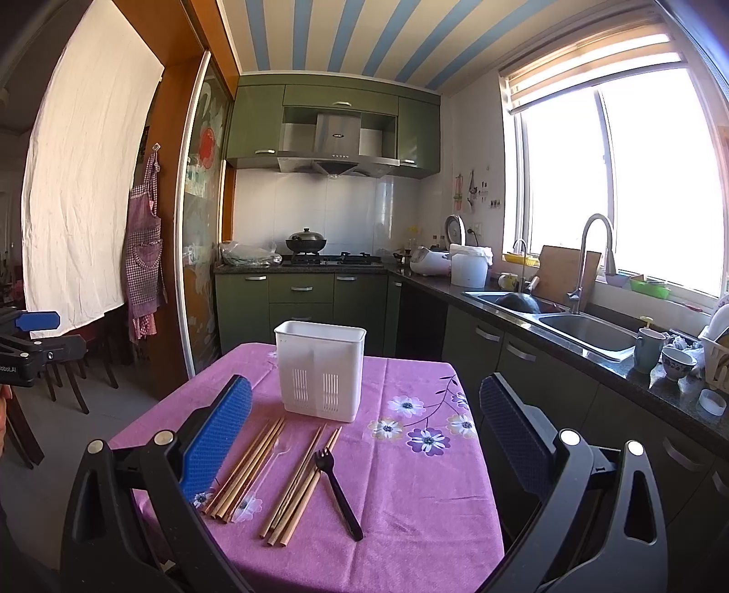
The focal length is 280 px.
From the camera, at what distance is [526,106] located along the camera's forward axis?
125.4 centimetres

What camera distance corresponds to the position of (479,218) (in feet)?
5.908

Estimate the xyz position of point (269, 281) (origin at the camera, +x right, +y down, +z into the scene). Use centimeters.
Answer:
(-65.6, -13.8, 190.8)

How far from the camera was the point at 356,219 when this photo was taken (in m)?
2.490

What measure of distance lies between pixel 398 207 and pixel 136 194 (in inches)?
85.96

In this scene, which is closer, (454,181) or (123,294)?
(123,294)

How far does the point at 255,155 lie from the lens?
1.817m

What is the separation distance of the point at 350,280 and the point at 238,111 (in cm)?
164.6

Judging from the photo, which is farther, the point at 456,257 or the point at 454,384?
the point at 456,257

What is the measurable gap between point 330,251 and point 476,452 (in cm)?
227.4

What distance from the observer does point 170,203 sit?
1154 mm

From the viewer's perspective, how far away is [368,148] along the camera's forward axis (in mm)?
2337

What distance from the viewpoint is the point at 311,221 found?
2404 millimetres

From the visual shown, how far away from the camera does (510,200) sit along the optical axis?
1.532m

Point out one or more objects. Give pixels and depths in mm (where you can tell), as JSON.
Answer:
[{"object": "purple flowered tablecloth", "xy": [410, 493], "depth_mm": 304}, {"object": "black plastic fork", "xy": [337, 491], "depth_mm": 297}, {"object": "clear plastic spoon", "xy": [269, 465]}]

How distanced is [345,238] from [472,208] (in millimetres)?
1155

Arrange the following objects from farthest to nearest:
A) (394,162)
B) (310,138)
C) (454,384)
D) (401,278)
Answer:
(310,138)
(394,162)
(401,278)
(454,384)

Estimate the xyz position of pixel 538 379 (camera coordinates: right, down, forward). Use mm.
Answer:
(509, 226, 671)
